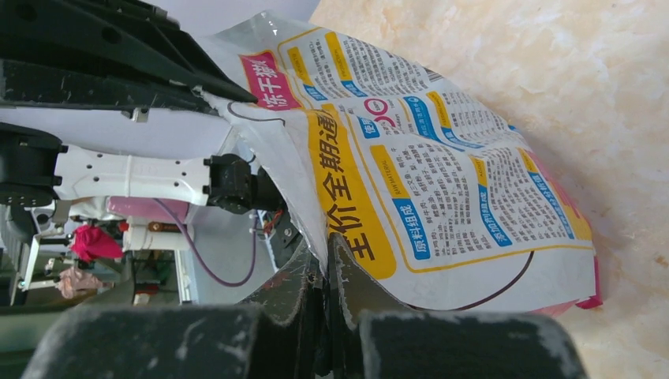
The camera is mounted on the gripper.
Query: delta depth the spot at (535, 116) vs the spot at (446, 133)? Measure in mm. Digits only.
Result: 69
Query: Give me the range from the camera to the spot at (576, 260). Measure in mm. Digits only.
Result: 224
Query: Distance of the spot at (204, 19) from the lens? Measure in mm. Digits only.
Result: 661
